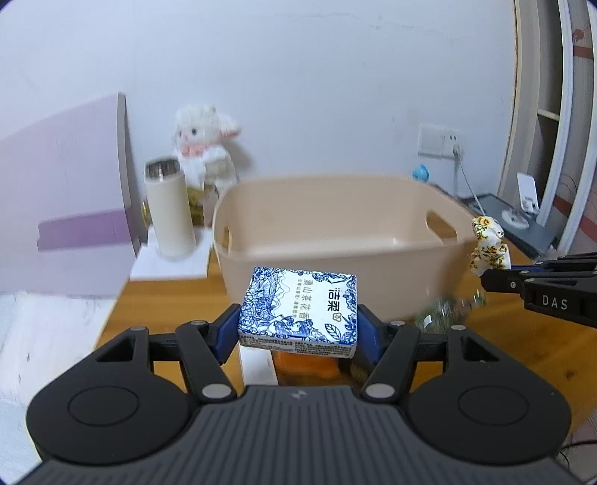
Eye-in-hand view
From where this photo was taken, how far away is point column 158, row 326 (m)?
About 0.303 metres
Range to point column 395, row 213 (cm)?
About 44.5 centimetres
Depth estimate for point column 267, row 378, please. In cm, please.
About 23.6 centimetres
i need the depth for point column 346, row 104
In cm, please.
About 64.3 centimetres
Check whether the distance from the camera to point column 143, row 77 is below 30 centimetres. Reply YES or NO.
NO
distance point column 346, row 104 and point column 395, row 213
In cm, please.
About 36.5 centimetres
